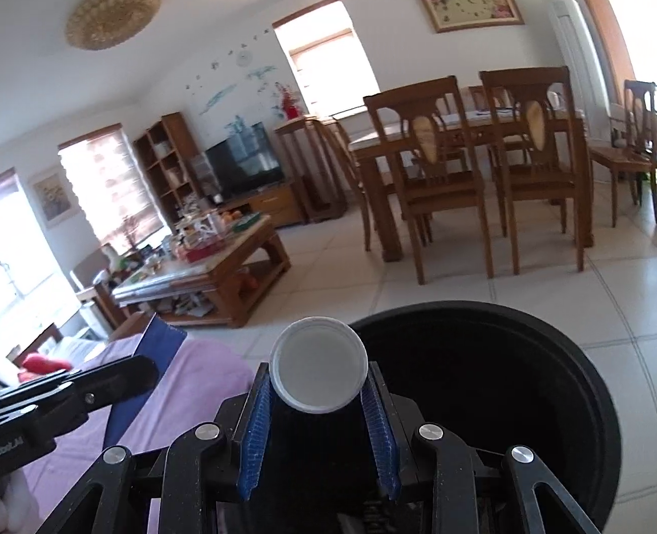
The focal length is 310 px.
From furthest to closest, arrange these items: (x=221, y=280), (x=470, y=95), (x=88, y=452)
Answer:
(x=470, y=95), (x=221, y=280), (x=88, y=452)

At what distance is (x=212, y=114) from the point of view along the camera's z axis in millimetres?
3521

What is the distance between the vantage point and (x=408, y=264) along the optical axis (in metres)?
1.846

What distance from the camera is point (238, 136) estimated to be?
3.315 m

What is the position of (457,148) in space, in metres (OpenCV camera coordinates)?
(0.608, -0.570, 1.319)

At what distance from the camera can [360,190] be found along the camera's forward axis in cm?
202.8

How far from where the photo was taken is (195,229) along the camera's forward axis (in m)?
2.386

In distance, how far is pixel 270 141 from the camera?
3345mm

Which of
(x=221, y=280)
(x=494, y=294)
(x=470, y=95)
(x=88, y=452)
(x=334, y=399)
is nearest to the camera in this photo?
(x=334, y=399)

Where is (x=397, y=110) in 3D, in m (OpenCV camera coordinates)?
(0.300, -0.675, 1.203)

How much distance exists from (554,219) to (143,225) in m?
4.554

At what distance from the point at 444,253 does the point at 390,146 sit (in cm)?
78.5

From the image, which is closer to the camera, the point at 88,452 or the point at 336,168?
the point at 88,452

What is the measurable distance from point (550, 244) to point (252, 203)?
2.922 m

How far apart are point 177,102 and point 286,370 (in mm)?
4637

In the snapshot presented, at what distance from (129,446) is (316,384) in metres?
0.270

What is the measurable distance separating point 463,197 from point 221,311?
1520 millimetres

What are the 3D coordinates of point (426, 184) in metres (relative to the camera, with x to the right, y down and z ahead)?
(0.471, -0.403, 1.421)

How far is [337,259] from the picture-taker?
88.49 inches

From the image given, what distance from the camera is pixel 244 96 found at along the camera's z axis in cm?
329.0

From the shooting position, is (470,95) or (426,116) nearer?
(426,116)

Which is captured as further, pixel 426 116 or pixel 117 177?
pixel 117 177

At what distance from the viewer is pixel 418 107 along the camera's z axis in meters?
1.169
